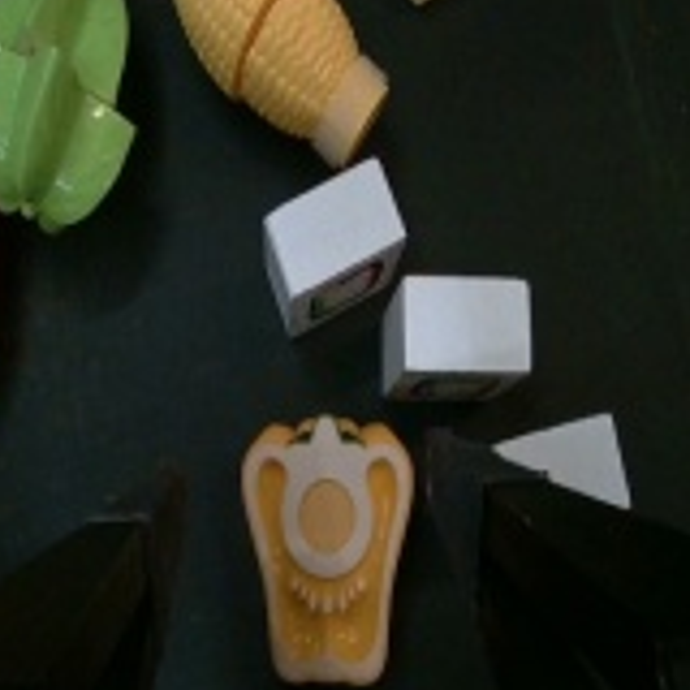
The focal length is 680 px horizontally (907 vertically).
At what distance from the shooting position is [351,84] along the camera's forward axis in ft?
0.687

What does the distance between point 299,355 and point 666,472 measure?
4.88 inches

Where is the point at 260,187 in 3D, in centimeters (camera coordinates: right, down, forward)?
(-2.8, -3.9, 22.6)

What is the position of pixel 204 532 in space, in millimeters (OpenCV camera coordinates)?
(-44, 44, 206)

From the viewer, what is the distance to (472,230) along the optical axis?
236 mm

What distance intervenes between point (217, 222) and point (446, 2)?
0.104 meters

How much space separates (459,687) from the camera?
0.207 m

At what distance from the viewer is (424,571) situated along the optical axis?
0.211 m

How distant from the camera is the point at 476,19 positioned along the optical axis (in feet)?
0.821

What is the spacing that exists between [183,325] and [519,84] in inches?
5.29

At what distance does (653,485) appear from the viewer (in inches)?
8.96

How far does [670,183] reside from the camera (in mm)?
245

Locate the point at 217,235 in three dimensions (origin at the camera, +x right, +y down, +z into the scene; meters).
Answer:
(-0.042, -0.027, 0.222)

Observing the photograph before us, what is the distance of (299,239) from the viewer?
0.636 feet

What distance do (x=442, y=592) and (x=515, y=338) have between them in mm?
64

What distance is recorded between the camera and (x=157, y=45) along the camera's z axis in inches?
9.11

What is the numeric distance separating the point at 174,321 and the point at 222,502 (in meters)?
0.046

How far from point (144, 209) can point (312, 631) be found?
11.5cm
